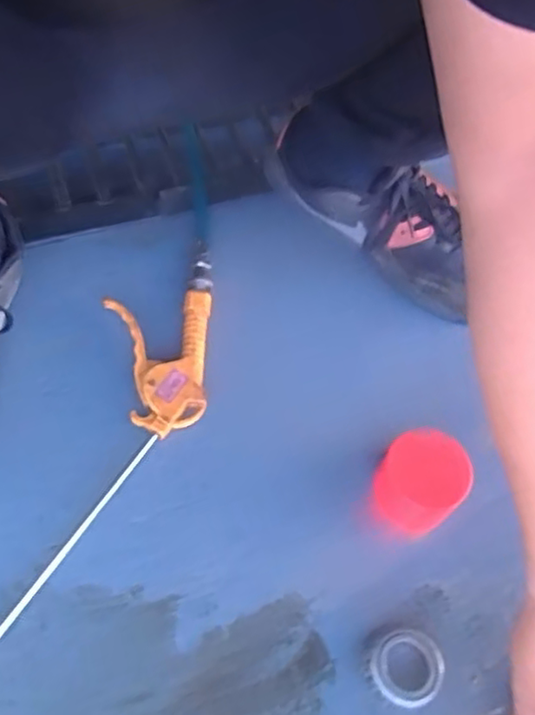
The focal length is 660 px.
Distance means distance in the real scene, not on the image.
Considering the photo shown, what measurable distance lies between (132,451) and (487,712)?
0.316m

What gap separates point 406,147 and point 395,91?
0.134 ft

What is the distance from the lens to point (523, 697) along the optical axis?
39.7 centimetres

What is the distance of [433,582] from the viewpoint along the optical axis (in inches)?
20.23

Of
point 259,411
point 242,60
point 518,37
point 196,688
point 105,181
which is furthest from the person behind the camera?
point 105,181

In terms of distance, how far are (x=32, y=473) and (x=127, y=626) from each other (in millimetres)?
138

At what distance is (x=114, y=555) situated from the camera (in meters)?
0.503

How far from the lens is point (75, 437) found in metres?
0.543

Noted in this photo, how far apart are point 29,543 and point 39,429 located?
0.295 feet

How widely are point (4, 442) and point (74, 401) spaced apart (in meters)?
0.062

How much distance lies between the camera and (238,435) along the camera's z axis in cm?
57.5

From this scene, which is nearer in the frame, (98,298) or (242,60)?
(242,60)

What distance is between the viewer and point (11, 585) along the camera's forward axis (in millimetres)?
486

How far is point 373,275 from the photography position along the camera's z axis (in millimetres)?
648

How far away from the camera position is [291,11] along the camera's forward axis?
0.367 m

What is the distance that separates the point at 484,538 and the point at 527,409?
0.755 ft

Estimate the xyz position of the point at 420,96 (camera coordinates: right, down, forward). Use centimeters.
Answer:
(10.4, -17.7, 43.8)

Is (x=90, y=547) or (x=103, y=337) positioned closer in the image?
(x=90, y=547)

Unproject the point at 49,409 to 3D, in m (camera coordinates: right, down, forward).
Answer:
(-0.180, 0.043, 0.551)

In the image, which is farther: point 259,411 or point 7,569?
point 259,411

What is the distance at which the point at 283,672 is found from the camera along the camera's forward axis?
0.475 m

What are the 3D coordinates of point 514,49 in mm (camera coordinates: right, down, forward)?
(93, -116, 243)

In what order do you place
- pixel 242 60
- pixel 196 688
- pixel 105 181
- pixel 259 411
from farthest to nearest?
pixel 105 181, pixel 259 411, pixel 196 688, pixel 242 60
